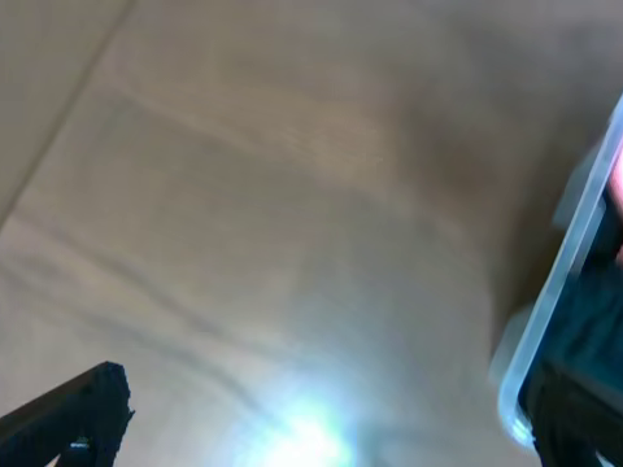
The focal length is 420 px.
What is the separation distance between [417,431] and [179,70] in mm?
490

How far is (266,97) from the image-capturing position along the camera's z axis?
1.631 ft

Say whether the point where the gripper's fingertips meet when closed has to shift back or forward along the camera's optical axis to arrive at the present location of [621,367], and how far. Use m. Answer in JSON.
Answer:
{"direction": "forward", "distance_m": 0.179}

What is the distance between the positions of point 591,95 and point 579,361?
0.298m

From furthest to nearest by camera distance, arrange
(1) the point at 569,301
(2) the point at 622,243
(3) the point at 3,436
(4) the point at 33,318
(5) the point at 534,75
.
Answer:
1. (4) the point at 33,318
2. (5) the point at 534,75
3. (2) the point at 622,243
4. (1) the point at 569,301
5. (3) the point at 3,436

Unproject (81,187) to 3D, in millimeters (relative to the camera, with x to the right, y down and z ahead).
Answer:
(-282, -56, 517)

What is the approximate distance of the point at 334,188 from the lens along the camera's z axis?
0.461 meters

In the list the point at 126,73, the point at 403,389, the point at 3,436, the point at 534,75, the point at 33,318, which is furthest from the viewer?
the point at 126,73

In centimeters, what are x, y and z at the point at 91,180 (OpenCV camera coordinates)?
(-26.9, -6.4, 51.6)

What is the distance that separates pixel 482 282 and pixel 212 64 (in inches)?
15.84

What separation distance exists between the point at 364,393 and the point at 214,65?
0.416m

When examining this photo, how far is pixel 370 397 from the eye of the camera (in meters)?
0.413

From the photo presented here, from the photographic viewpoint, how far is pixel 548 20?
0.457 meters

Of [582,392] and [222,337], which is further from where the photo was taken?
[222,337]

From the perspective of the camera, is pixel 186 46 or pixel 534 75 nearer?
pixel 534 75

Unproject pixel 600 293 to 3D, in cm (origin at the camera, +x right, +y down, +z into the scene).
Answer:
(19.8, 4.1, 28.3)

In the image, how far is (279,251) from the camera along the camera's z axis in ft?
1.501

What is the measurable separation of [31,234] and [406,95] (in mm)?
477

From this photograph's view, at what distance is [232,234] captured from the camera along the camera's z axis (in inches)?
18.54

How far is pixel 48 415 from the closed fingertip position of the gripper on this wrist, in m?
0.051

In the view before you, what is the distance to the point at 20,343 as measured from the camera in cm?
49.0

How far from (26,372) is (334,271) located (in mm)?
371

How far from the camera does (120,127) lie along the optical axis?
52.4cm

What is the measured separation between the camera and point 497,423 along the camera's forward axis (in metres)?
0.389

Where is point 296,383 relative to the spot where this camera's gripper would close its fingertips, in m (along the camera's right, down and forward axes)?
(-0.016, 0.118, 0.332)

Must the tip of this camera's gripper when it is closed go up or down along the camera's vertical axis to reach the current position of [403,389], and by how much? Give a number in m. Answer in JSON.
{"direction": "down", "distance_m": 0.119}

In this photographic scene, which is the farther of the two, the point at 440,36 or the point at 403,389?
the point at 440,36
